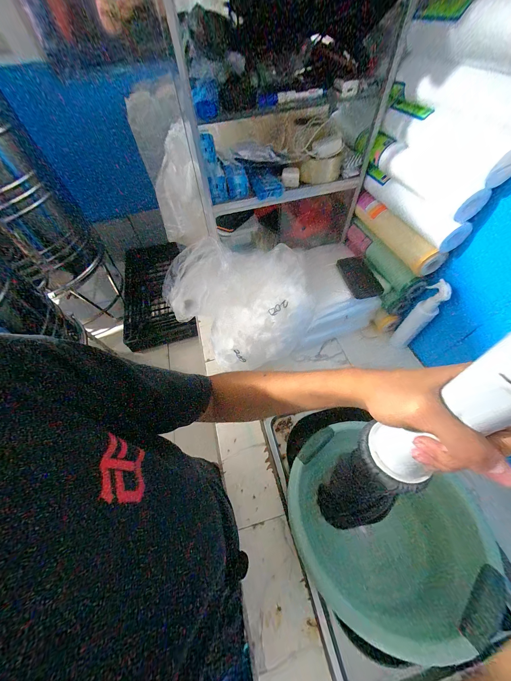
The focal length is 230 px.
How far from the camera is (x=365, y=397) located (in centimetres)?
20.2

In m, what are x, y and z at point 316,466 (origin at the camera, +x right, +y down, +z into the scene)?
(0.134, 0.278, 0.510)

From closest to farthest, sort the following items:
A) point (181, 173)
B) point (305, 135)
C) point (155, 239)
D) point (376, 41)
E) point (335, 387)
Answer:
1. point (335, 387)
2. point (376, 41)
3. point (305, 135)
4. point (181, 173)
5. point (155, 239)

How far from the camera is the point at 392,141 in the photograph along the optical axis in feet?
1.643

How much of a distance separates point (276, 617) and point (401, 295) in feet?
2.313

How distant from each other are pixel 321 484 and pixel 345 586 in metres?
0.148

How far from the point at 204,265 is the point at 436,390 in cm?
49.6

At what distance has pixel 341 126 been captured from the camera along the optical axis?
518 mm

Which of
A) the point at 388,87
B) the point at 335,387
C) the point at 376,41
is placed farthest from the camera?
the point at 388,87

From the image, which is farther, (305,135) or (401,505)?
(305,135)

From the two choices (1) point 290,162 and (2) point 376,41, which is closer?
(2) point 376,41

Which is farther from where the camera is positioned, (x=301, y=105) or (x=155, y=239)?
(x=155, y=239)

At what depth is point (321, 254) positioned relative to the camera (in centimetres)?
75.8

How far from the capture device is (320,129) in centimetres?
52.7

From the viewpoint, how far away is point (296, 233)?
2.282 feet

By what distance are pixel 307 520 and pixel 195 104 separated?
87.1 cm

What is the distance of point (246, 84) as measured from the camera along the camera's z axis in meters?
0.456

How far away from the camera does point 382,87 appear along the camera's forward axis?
18.11 inches

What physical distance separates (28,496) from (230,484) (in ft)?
1.127

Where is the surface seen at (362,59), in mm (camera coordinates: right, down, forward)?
(197, -516, 427)

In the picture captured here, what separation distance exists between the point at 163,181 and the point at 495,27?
0.801 metres

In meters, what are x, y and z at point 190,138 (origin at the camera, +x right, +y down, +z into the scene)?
(-0.171, -0.536, 0.615)

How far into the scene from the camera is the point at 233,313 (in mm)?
555
